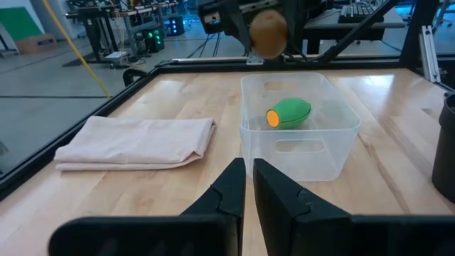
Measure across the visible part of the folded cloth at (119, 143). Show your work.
Real size ≈ 22.4 cm
Opposite edges: (69, 143), (208, 143)
Size in pixels = 208 - 69 = 139 px
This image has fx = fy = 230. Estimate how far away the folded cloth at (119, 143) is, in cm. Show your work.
Depth = focal length * real size / size in pixels = 230 * 22.4 / 139 = 37.1 cm
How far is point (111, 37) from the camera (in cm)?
369.6
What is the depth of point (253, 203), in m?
0.267
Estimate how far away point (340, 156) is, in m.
0.263
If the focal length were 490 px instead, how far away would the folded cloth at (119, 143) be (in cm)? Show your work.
Depth = focal length * real size / size in pixels = 490 * 22.4 / 139 = 79.0 cm
